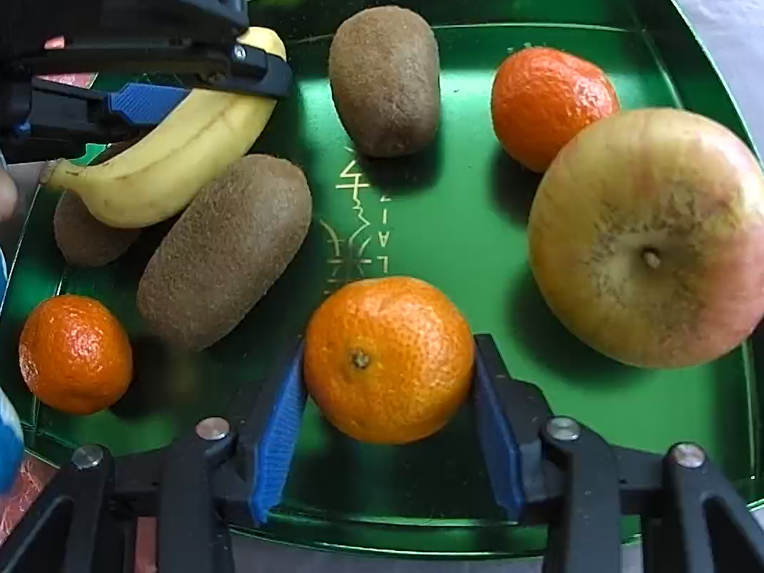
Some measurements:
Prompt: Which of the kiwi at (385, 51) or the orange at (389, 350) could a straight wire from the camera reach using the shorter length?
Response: The orange

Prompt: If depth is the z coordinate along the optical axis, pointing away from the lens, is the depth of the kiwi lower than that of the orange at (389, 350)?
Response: No

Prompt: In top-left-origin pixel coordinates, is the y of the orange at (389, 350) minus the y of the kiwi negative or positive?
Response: Positive

